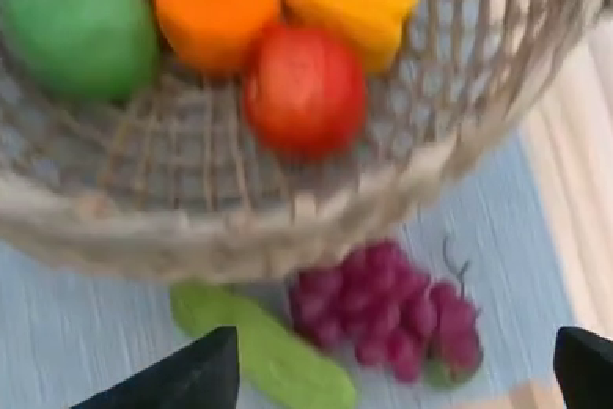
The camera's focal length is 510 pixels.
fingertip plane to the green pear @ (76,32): 18 centimeters
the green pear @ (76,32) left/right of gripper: left
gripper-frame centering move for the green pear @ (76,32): 15 centimeters left, 7 centimeters up
